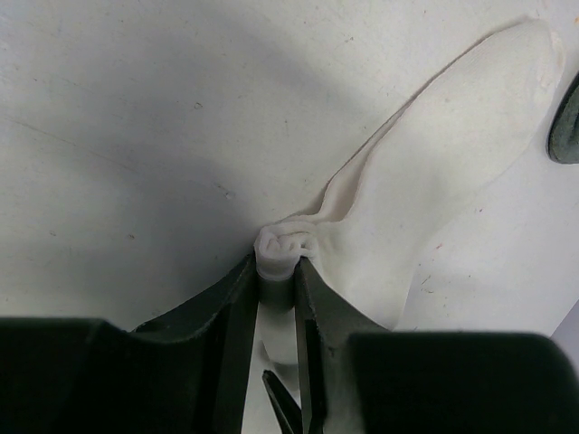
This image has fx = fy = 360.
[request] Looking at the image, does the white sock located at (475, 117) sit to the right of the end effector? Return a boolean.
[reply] true
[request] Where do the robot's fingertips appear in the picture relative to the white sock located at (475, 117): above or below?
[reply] below
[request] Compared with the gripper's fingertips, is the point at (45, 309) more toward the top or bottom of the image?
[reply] bottom
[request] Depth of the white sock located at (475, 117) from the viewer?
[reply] around 6.9 inches
